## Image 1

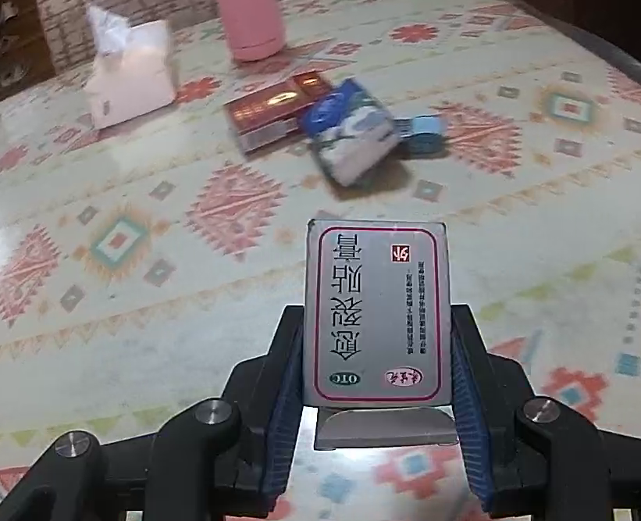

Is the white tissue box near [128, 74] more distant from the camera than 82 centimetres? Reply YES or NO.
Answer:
NO
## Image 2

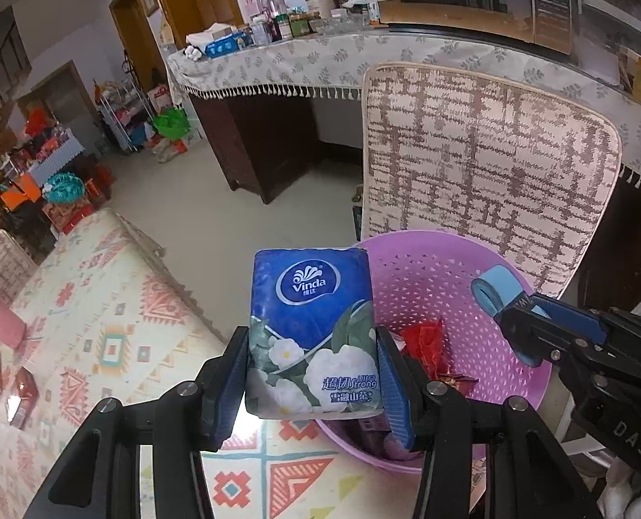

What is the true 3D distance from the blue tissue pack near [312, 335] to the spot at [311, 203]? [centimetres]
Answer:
Around 149.4 centimetres, point to point.
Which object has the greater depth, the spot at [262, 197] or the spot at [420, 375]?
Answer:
The spot at [262, 197], I'd say.
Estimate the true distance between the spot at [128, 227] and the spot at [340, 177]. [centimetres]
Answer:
The distance is about 137.8 centimetres.
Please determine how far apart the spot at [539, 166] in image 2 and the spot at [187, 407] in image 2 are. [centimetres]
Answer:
Best guess: 43.1 centimetres.
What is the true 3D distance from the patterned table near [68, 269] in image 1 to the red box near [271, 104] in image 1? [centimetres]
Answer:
That's roughly 21.0 centimetres.
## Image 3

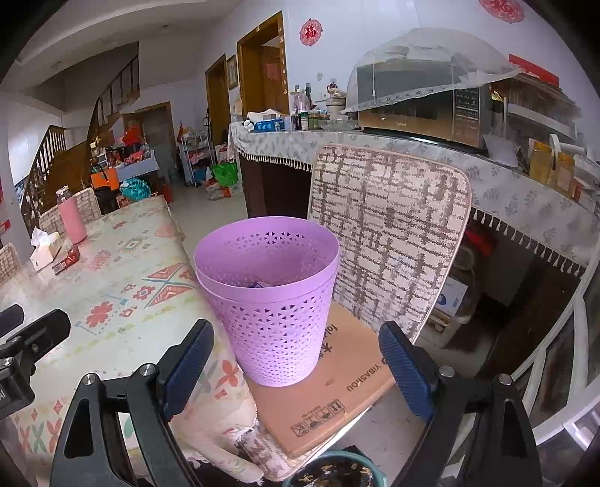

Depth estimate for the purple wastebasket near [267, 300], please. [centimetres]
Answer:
Around 24.2 centimetres.
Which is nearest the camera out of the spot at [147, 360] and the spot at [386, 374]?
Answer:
Should be the spot at [147, 360].
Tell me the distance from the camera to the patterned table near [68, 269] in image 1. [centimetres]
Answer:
Looks like 32.7 centimetres.
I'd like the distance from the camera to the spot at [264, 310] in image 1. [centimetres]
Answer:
Looks like 27.2 centimetres.
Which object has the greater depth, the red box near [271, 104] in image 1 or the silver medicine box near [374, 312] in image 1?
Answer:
Farther: the red box
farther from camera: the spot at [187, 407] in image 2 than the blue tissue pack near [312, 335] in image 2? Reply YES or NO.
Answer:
NO
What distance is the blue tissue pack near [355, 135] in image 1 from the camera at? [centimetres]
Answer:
About 30.4 centimetres.
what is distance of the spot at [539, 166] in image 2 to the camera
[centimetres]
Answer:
28.3 centimetres, roughly.
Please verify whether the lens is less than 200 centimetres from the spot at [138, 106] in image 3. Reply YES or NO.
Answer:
NO
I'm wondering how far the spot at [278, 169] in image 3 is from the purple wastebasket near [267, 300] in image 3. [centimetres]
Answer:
148.8 centimetres or so.
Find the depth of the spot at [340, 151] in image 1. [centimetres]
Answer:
It's 30.6 centimetres away.
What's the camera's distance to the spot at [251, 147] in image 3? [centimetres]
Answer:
It's about 145.1 centimetres away.
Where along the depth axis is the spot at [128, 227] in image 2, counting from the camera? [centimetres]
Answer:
Its depth is about 45.6 centimetres.
